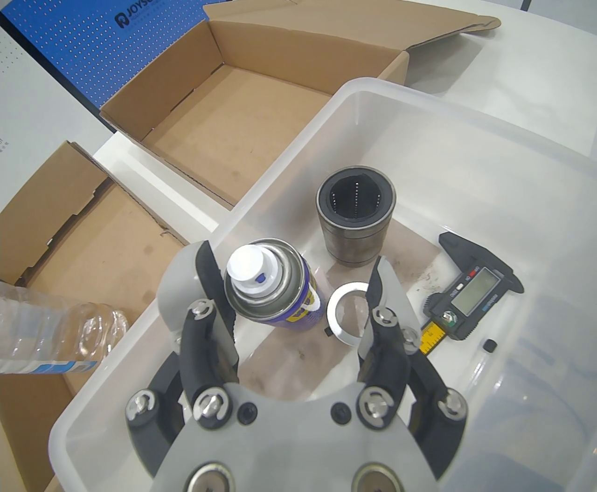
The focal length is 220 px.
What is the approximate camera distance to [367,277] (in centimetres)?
19.4

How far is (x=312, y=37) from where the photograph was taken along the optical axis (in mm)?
239

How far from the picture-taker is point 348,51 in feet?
0.745

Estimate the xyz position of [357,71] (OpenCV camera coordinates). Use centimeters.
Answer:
(7.0, -20.4, 23.8)

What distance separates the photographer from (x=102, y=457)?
0.115 m

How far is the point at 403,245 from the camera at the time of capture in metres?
0.197

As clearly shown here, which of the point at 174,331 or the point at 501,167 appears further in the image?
the point at 501,167

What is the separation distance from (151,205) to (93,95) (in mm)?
2113

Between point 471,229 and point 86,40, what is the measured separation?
94.34 inches

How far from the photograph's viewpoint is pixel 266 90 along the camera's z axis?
316 millimetres

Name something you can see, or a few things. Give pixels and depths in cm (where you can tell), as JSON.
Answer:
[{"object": "dark cylindrical bearing", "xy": [356, 216]}, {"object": "clear plastic bin", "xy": [419, 121]}, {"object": "metal ring", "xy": [347, 314]}, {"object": "digital caliper", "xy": [471, 293], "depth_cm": 15.9}, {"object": "blue spray can", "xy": [275, 289], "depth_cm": 10.3}, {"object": "small black screw", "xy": [488, 346], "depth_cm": 15.4}]

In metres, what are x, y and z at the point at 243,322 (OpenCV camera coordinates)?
(-0.046, 0.061, 0.203)

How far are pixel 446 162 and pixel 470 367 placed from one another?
149mm

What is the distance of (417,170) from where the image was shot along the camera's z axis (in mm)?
175

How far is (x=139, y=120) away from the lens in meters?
0.318

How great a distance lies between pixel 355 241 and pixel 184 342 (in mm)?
116

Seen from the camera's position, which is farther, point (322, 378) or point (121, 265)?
point (121, 265)

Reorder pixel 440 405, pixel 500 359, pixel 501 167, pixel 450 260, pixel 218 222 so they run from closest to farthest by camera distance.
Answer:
pixel 440 405 < pixel 501 167 < pixel 500 359 < pixel 450 260 < pixel 218 222
